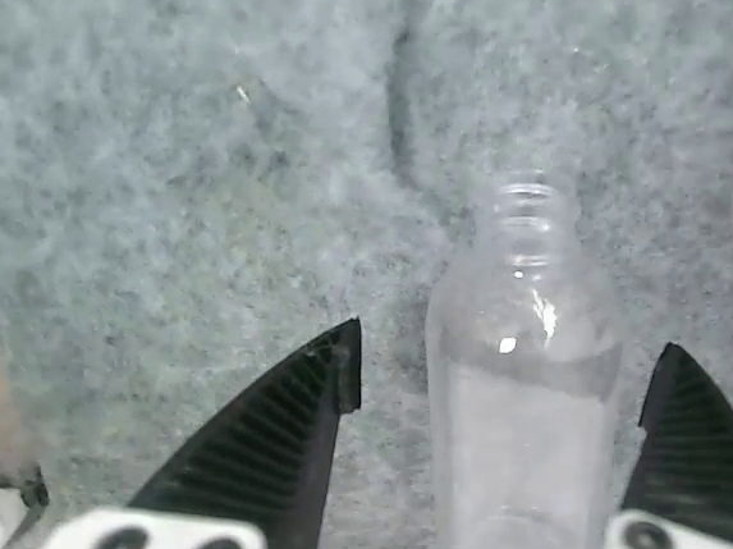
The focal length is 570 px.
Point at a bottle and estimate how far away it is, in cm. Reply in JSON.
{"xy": [525, 350], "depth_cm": 14.8}
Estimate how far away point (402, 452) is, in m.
0.17
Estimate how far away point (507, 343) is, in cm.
14.9
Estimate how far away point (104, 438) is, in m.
0.17
